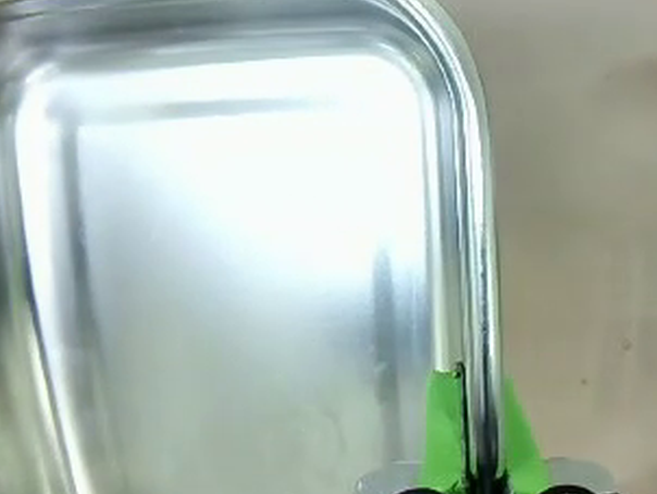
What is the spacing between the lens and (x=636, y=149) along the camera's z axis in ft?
1.070

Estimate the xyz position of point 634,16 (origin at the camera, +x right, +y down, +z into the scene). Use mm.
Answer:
(134, -101, 317)

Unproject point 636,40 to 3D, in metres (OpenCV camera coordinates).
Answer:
(0.135, -0.090, 0.319)

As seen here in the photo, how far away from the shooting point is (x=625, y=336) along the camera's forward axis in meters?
0.339

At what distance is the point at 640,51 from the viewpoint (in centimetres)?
31.9

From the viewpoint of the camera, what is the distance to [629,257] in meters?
0.334

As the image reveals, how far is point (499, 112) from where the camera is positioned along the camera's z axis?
0.334 meters

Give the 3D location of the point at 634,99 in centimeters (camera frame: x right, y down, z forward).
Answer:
(13.4, -6.4, 32.3)

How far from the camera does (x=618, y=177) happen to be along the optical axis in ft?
1.080

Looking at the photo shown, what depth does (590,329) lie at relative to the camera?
341 millimetres

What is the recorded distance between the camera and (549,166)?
1.095 ft

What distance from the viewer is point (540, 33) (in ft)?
1.068
